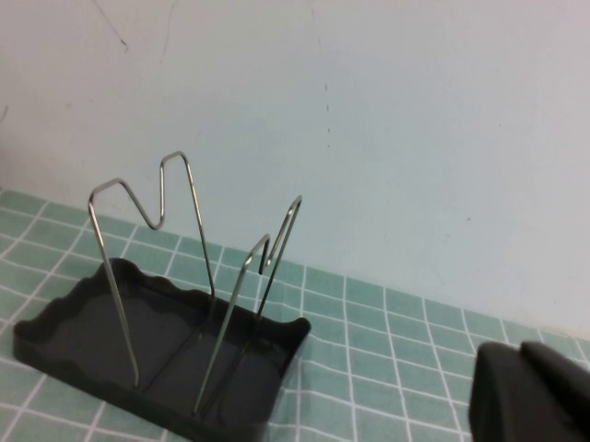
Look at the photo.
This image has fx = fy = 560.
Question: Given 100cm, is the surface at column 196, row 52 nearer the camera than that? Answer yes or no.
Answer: yes

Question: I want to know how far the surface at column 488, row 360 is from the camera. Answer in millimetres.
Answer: 109mm

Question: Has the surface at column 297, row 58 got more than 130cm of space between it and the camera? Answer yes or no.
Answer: no

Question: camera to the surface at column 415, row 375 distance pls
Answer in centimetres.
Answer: 53.6cm

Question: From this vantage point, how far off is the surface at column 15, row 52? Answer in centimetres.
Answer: 55.3cm

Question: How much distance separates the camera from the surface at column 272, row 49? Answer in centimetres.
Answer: 53.9cm

